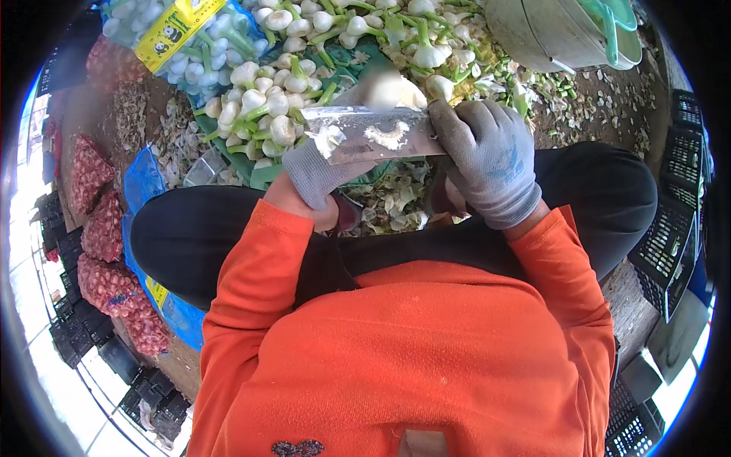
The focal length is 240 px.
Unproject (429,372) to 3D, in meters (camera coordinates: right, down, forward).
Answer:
(0.040, 0.080, 0.119)

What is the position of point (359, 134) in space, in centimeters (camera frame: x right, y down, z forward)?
(-0.1, -6.4, 13.9)

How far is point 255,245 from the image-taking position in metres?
0.20

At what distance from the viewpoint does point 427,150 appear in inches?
6.04

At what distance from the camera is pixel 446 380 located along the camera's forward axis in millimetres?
114

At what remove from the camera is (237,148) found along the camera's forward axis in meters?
0.52

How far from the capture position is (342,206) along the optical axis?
0.54m

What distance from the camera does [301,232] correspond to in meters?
0.22

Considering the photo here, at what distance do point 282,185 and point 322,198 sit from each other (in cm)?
3.6

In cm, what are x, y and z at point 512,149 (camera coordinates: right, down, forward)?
(11.4, -6.6, 14.4)

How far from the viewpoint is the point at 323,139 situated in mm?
129

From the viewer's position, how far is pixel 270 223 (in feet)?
0.63

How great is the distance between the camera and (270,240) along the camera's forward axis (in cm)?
19.7
